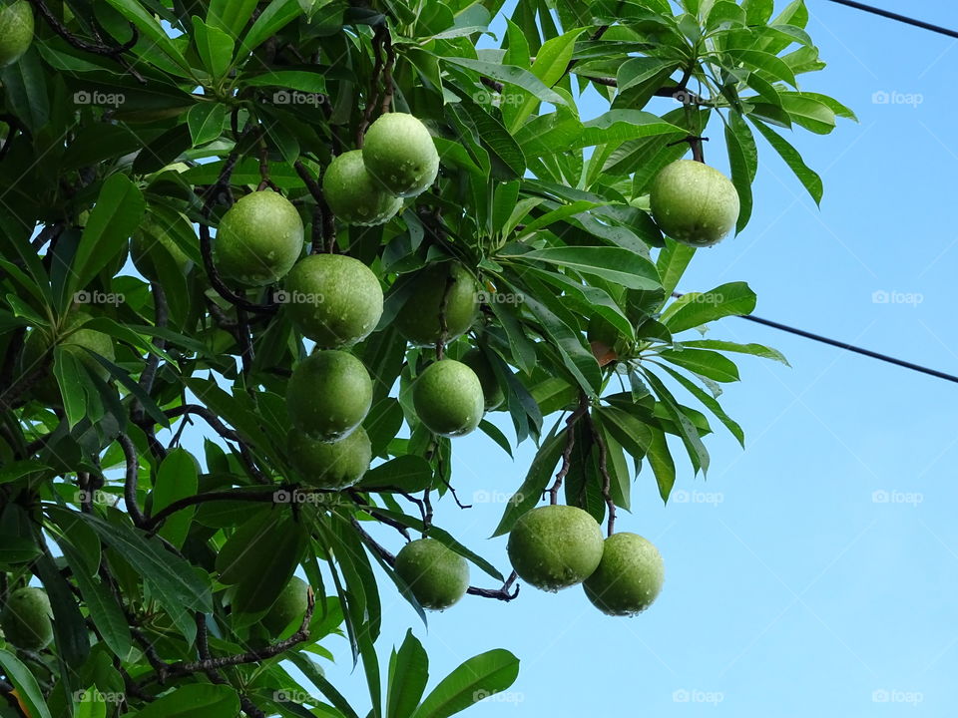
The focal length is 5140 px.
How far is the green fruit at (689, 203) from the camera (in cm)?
454.9
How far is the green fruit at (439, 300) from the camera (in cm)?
452.8
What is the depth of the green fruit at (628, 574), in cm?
457.2
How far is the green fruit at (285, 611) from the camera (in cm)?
487.3
